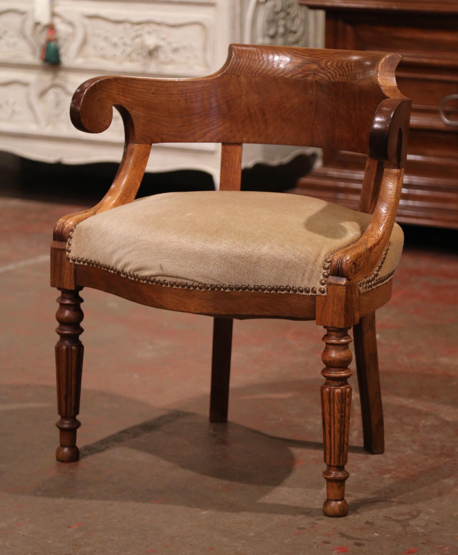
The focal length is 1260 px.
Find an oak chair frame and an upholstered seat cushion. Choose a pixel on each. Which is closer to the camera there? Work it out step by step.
Oak chair frame: pixel (264, 118), depth ≈ 229.8 cm
Upholstered seat cushion: pixel (228, 241), depth ≈ 194.5 cm
Compare the depths: 194.5 < 229.8
Answer: upholstered seat cushion
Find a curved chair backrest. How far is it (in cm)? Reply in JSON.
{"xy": [259, 102], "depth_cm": 229.1}
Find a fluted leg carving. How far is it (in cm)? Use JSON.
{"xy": [336, 418], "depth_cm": 196.8}
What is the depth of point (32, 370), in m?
2.65
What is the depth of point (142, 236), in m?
2.00
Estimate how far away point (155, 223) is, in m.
2.02
